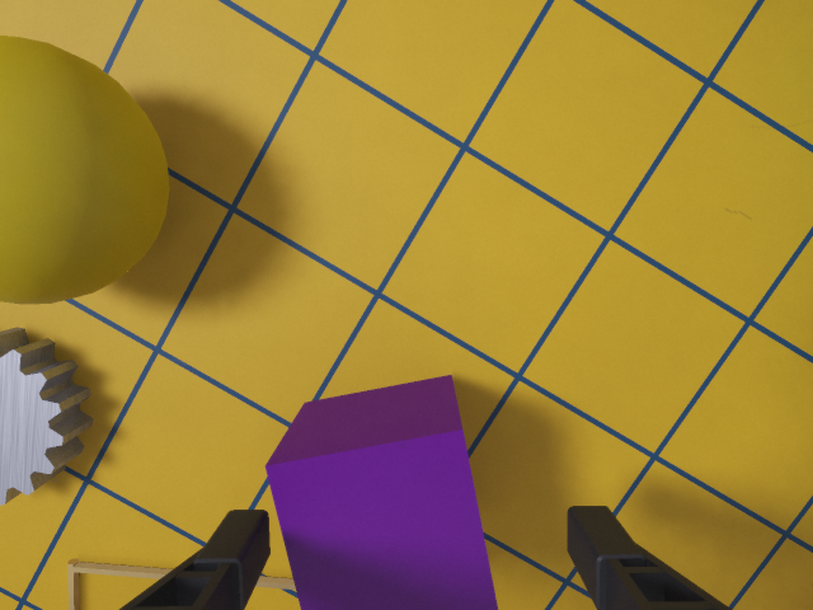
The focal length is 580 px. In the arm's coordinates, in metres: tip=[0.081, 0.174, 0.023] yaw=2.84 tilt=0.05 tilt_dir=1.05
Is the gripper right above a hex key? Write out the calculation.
Hex key: at (142, 573)
Going straight down, the gripper lands at: (418, 465)
Offset right in the image ~ -0.081 m
Offset up in the image ~ -0.032 m
Image right, in the arm's axes = (cos(yaw), sin(yaw)) = (cos(2.84), sin(2.84)) = (-0.955, 0.297)
Image up, in the arm's axes = (-sin(yaw), cos(yaw)) = (-0.297, -0.955)
Move = offset right * image right + offset up * image up = -0.081 * (-0.955, 0.297) + (-0.032) * (-0.297, -0.955) = (0.087, 0.007) m
New position = tip + move = (0.081, 0.174) + (0.087, 0.007) = (0.168, 0.181) m
Length of the move = sqrt(0.087**2 + 0.007**2) = 0.087 m
Lined up (within 0.02 m)? 0.087 >= 0.02, so no
